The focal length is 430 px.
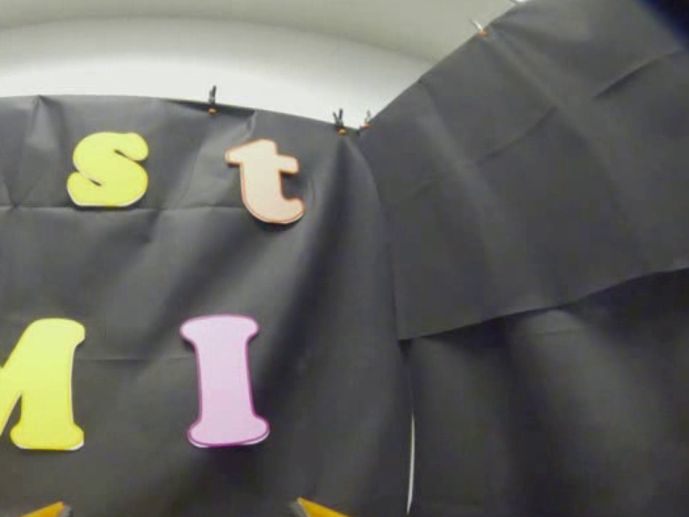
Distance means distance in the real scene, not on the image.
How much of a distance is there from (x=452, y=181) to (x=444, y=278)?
250 mm

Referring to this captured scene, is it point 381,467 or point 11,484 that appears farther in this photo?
point 381,467

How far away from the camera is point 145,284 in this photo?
2.640 ft

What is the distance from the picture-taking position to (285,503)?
2.435ft

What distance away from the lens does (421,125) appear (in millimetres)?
1069

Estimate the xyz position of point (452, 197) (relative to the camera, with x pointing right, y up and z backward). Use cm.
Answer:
(25.7, 16.3, -94.4)

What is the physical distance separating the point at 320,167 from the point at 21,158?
0.801 m

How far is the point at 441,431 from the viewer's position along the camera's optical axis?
81.5 centimetres

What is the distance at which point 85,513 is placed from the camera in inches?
20.83

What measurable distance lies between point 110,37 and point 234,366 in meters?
1.480

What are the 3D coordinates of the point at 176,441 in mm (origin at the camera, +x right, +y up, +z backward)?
(-306, -398, -685)

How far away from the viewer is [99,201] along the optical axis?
0.837 metres

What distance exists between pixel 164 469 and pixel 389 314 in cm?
65.6

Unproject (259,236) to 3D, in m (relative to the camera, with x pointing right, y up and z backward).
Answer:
(-0.201, 0.059, -0.997)

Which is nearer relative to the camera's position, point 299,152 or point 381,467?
point 381,467

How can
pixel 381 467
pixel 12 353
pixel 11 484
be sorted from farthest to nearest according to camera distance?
pixel 381 467 → pixel 12 353 → pixel 11 484

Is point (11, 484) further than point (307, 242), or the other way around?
point (307, 242)

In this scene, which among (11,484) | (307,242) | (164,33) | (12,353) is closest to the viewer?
(11,484)

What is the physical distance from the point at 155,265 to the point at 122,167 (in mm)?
317

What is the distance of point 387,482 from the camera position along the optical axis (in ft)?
2.766

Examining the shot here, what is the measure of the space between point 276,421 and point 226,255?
43.3 cm

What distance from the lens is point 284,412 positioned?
0.833m

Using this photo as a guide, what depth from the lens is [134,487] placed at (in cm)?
60.1
